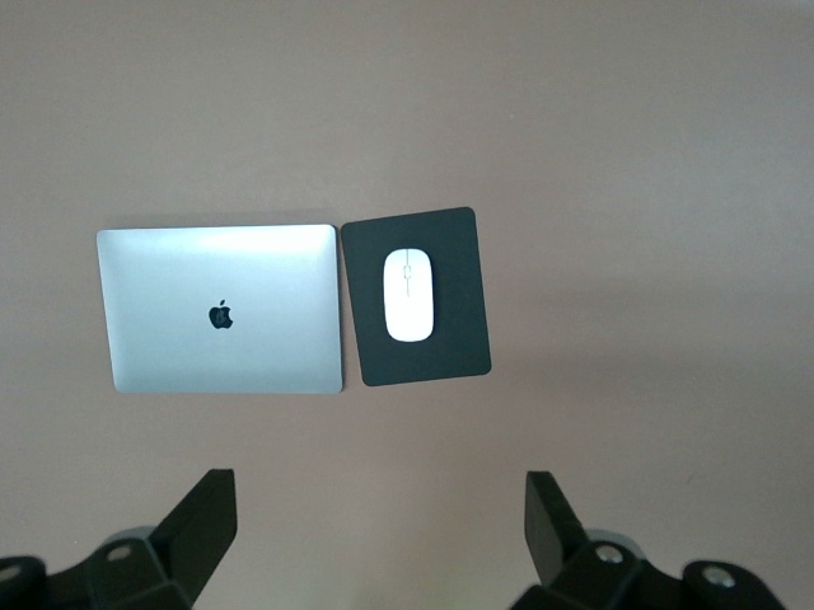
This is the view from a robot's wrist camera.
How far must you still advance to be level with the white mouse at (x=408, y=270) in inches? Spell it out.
seventeen inches
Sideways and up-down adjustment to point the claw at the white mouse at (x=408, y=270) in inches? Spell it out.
zero inches to the right, then three inches up
